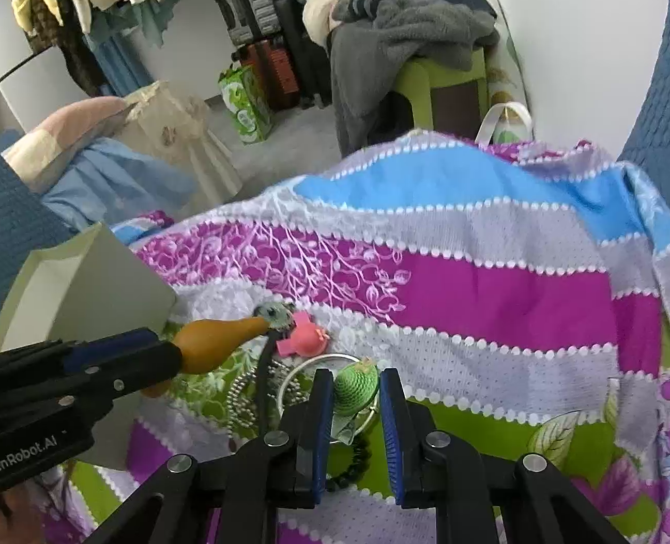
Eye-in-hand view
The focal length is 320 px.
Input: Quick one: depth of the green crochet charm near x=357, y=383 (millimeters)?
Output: 119 millimeters
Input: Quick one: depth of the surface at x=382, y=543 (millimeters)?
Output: 126 millimeters
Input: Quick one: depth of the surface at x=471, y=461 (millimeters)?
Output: 64 millimeters
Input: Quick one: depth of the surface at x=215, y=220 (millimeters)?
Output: 287 millimeters
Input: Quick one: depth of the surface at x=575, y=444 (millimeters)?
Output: 121 millimeters
